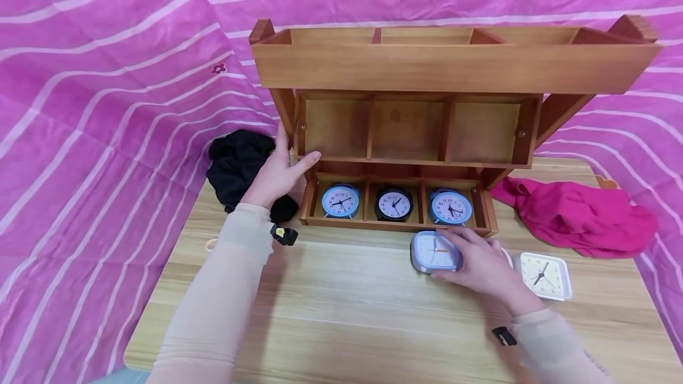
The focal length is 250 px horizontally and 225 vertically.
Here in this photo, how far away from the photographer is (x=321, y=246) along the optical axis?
0.571 metres

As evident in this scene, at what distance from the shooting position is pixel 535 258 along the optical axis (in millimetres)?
499

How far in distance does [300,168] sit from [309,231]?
0.223 meters

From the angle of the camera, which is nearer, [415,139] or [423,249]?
[415,139]

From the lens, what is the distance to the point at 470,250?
43.4 cm

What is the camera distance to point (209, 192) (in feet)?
2.094

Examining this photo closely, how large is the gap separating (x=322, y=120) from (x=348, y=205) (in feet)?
0.735

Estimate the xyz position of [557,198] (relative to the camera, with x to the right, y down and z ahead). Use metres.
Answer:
(0.414, 0.015, 0.484)

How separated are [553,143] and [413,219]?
41.2cm

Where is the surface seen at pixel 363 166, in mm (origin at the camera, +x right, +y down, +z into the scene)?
(47, -72, 640)

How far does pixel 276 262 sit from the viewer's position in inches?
21.70

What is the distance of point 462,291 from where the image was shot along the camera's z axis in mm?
510

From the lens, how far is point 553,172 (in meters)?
0.638

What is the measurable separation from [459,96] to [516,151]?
0.499 feet

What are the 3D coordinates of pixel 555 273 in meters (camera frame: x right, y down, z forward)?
(0.411, 0.177, 0.484)

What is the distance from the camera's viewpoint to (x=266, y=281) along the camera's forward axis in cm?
53.4

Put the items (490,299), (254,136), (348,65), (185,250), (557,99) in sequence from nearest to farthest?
(348,65) → (557,99) → (490,299) → (185,250) → (254,136)

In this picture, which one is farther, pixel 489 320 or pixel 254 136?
pixel 254 136

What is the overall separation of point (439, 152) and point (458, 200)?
0.178 metres

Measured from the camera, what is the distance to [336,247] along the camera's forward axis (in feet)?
1.862

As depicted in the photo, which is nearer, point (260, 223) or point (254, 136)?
point (260, 223)

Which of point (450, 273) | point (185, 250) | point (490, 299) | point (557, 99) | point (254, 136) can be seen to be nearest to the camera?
point (557, 99)

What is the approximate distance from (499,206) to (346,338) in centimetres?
47.3
